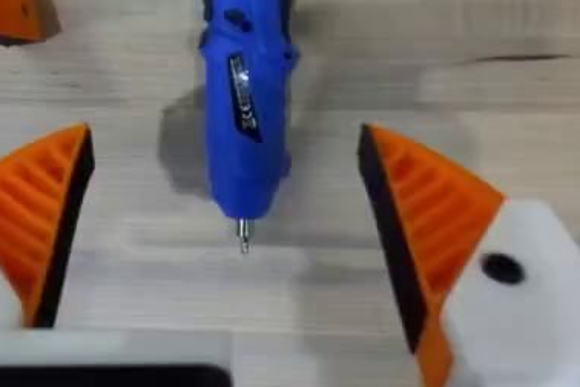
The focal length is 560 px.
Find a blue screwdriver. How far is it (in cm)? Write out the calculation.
Position in the image: (243, 31)
Edges: (201, 56), (296, 52)
Apparent size = sqrt((296 - 201)^2 + (56 - 52)^2) = 95 px
Real size: about 5.4 cm
Distance from the camera = focal length * real size / apparent size = 560 * 5.4 / 95 = 31.8 cm
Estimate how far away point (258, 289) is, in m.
0.365
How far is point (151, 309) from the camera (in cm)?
37.0
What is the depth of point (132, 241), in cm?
36.7
